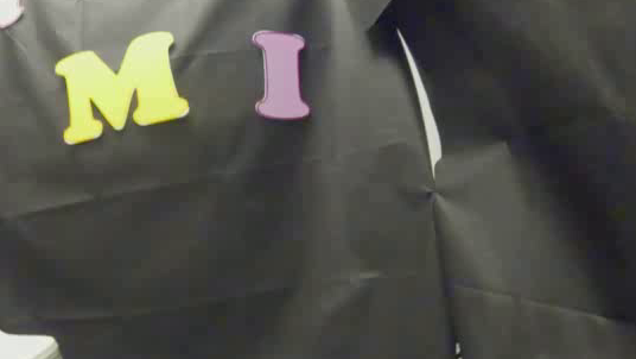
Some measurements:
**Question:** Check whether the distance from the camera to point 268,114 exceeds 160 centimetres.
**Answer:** No

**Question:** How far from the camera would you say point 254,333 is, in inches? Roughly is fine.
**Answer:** Estimated at 42 inches.

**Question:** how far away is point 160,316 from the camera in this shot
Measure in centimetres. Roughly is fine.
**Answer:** Roughly 102 centimetres from the viewpoint.

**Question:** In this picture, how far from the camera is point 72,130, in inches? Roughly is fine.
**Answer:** About 39 inches from the camera.

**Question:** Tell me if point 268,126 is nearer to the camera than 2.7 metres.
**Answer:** Yes

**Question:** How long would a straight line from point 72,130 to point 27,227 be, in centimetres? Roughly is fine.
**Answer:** Looks like 40 centimetres.

